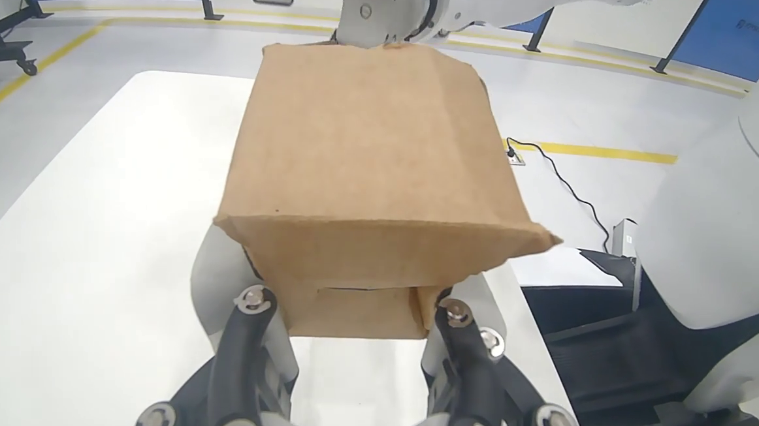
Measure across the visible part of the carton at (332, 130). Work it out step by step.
Real span ~ 9.5 cm
Edge pixels: (273, 45), (442, 288)
Apparent span = sqrt((442 - 273)**2 + (288 - 45)**2) = 296 px
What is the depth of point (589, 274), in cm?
69.5
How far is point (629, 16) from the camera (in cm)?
264.2
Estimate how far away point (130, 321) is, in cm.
27.4
